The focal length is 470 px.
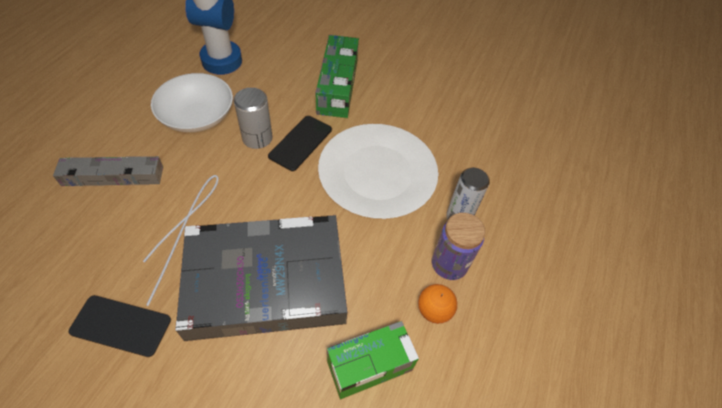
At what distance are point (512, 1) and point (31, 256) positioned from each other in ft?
4.48

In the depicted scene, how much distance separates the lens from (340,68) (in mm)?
1078

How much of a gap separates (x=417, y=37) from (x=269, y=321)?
87.1 cm

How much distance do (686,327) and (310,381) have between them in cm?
67.5

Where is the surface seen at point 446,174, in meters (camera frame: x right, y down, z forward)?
(0.184, -0.063, 1.012)

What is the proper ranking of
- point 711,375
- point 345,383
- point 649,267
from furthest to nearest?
1. point 649,267
2. point 711,375
3. point 345,383

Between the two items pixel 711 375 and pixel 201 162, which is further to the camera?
pixel 201 162

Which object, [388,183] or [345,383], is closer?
[345,383]

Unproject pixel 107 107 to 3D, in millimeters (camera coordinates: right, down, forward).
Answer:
(-570, -218, 1064)

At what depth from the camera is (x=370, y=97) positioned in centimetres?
113.2

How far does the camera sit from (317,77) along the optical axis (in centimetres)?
116.1

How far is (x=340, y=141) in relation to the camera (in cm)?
102.9

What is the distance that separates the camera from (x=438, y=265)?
85.2 centimetres

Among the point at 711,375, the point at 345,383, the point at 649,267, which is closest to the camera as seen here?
the point at 345,383

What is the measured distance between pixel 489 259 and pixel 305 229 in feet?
1.16

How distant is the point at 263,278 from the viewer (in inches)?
31.23

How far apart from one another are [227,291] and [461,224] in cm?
40.1

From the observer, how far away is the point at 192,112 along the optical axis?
106.5cm

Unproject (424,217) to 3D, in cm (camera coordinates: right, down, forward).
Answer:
(12.8, 2.7, 94.8)

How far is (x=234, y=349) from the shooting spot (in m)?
0.78

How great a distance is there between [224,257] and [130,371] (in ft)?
0.74

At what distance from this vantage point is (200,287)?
779 millimetres

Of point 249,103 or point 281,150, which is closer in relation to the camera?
point 249,103
